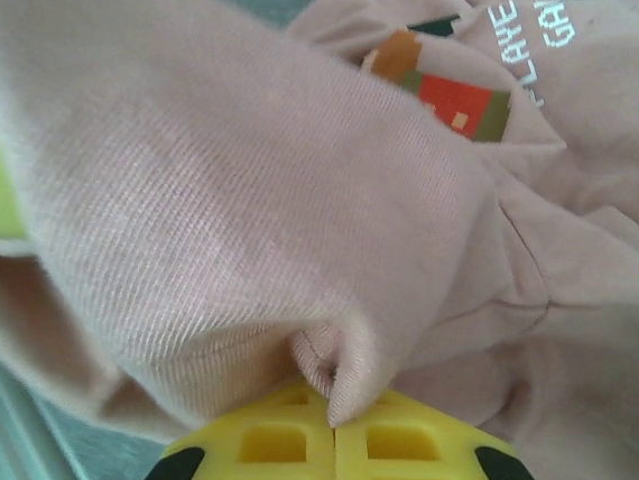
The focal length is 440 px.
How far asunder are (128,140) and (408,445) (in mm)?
63

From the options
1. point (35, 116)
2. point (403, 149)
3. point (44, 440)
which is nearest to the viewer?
point (35, 116)

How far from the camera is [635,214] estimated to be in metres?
0.177

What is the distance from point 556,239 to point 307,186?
10.8 cm

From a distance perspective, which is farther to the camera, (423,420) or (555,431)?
(555,431)

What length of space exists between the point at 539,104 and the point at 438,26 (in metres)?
0.074

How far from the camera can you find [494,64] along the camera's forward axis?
0.212m

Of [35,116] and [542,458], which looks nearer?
[35,116]

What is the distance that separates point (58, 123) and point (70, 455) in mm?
287

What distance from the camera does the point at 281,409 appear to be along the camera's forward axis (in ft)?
0.249

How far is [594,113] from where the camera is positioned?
188 millimetres

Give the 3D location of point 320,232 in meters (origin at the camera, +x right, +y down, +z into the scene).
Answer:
(0.000, -0.001, 0.064)

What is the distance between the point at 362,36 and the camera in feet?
0.861

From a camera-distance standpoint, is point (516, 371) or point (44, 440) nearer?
point (516, 371)

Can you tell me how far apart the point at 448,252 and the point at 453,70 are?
0.171 m

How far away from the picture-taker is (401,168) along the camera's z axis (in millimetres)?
77

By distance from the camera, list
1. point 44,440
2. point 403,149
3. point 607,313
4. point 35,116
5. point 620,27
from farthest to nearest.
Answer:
point 44,440
point 620,27
point 607,313
point 403,149
point 35,116

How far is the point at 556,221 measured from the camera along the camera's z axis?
141 millimetres

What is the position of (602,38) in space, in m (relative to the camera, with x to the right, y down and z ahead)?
(0.129, -0.092, 0.192)

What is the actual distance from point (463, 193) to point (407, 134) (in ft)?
0.052

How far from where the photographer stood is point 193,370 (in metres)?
0.066

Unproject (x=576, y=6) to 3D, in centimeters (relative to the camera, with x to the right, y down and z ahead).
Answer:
(12.6, -11.4, 20.6)

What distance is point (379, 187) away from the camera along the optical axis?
0.074 meters
